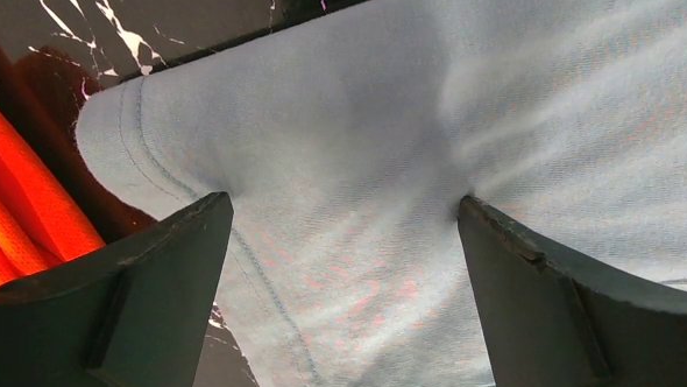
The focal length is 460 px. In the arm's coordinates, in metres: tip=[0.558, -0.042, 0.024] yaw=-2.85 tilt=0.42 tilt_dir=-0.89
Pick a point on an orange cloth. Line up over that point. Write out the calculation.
Orange cloth: pixel (30, 227)
Where the gripper would land: (345, 198)
Error right in the image: about -0.116 m
Error up in the image: about -0.019 m
Image right, in the arm's axes = (cos(yaw), sin(yaw)) = (cos(-2.85), sin(-2.85)) = (-0.958, -0.287)
Image up, in the arm's axes = (-sin(yaw), cos(yaw)) = (0.287, -0.958)
Move = error right * image right + error up * image up = -0.116 * (-0.958, -0.287) + (-0.019) * (0.287, -0.958) = (0.106, 0.051) m
New position = tip + move = (0.558, -0.042) + (0.106, 0.051) = (0.664, 0.009) m
Distance to move = sqrt(0.106^2 + 0.051^2) = 0.118 m
Lined up to begin with (within 0.02 m)? 0.118 >= 0.02, so no
